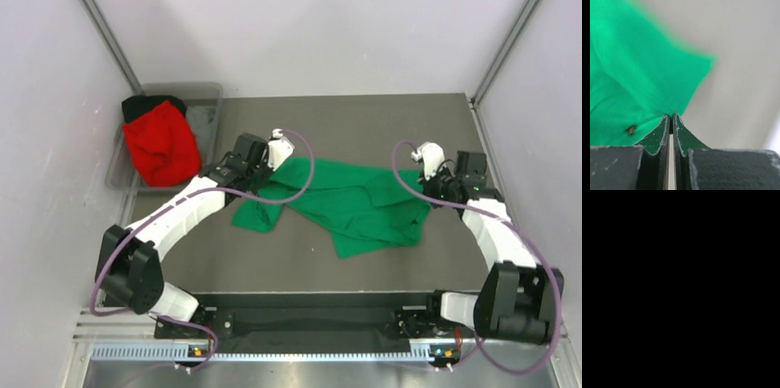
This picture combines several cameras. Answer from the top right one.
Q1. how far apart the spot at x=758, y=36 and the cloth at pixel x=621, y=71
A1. 27.0 centimetres

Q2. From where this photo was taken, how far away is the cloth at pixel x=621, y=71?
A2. 22.7 centimetres

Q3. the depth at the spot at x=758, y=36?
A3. 31.7 centimetres

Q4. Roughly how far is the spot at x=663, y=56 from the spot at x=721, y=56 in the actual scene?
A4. 11.0 centimetres

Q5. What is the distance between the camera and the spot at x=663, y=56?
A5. 25.7 centimetres

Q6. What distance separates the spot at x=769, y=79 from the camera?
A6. 33.0 centimetres

